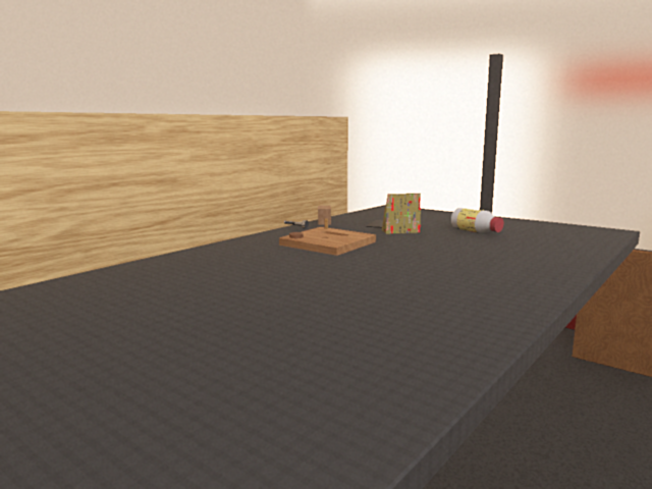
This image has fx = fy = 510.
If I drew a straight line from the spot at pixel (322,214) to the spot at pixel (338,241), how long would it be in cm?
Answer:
24.3
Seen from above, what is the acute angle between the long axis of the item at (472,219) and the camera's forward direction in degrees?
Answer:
38
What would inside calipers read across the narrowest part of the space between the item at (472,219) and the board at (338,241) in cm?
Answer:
20.7
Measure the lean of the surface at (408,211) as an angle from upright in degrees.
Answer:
0
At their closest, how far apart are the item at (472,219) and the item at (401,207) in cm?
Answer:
7.4
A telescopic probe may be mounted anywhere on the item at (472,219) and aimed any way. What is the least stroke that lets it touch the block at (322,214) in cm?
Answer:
26.6
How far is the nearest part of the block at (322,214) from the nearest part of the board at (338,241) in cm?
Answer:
10.0
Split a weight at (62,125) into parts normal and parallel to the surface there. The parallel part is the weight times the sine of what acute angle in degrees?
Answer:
90
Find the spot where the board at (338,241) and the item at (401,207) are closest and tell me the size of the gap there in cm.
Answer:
7.9
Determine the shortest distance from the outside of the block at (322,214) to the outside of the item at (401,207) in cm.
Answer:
12.9
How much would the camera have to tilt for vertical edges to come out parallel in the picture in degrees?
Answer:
13
